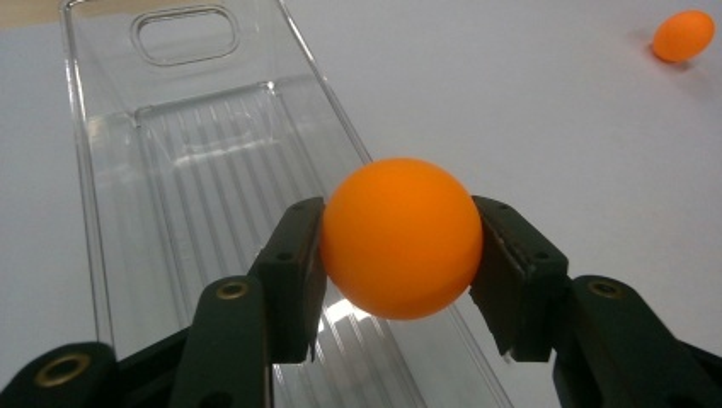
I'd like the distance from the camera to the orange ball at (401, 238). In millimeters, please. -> 66 millimeters.
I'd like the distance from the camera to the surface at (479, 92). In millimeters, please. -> 282 millimeters.
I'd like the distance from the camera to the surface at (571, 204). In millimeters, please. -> 239 millimeters.
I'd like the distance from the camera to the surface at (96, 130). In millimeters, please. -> 225 millimeters.
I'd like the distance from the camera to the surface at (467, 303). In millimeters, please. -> 196 millimeters.
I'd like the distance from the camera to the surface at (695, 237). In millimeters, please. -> 237 millimeters.
